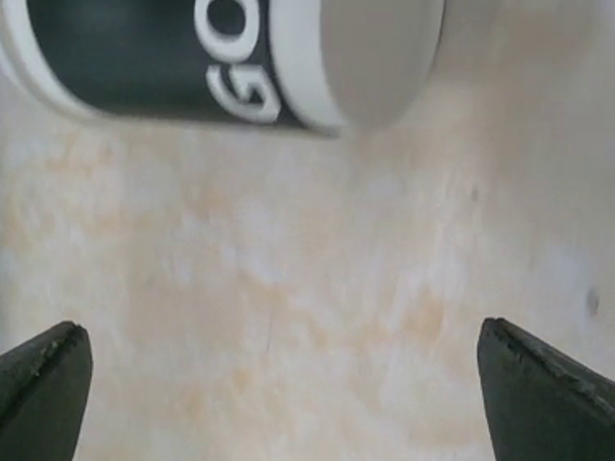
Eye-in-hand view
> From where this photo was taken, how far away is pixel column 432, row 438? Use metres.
0.241
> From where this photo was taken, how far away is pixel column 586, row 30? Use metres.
0.173
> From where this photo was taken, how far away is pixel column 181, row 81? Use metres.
0.182
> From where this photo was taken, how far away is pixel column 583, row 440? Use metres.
0.096
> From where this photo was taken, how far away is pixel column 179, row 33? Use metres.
0.173
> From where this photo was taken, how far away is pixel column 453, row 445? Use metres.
0.234
